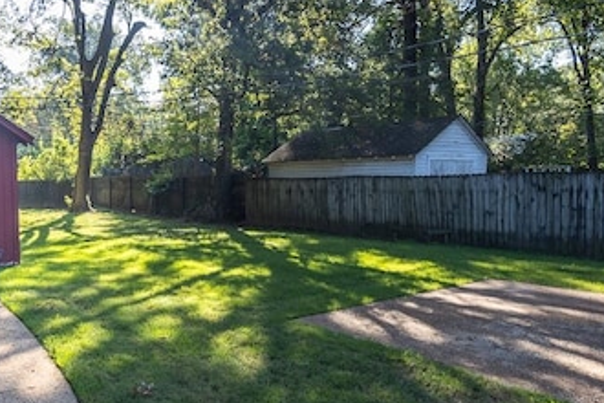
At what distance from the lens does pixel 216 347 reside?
4.67 m

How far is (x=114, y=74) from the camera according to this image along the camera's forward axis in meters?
23.5

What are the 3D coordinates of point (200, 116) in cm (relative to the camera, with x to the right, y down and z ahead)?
(-372, -305, 1968)

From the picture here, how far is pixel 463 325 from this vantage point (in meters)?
5.75

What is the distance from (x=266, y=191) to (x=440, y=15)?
10.7m

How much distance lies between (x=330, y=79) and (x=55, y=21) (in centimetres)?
1528

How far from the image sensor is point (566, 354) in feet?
16.1

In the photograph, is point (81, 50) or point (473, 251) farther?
point (81, 50)

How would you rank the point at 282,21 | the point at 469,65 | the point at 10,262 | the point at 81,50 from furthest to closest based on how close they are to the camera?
the point at 469,65
the point at 81,50
the point at 282,21
the point at 10,262

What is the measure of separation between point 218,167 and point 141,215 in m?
5.39

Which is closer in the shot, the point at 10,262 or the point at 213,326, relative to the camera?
the point at 213,326

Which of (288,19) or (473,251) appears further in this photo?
(288,19)

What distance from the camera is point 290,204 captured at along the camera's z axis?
16164mm

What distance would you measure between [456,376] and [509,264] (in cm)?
611

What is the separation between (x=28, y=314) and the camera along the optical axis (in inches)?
218

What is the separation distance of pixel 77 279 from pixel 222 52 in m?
8.57

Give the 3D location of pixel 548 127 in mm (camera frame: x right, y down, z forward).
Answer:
(9071, -2763, 22951)

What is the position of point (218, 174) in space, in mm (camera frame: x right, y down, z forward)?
(-2793, -861, 17995)

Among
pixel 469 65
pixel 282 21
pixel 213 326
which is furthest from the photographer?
pixel 469 65

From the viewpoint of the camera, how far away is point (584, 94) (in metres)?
21.5

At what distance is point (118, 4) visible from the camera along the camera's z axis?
23.6 m

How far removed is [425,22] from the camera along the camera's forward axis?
2210cm

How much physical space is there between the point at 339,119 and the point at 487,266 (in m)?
7.27
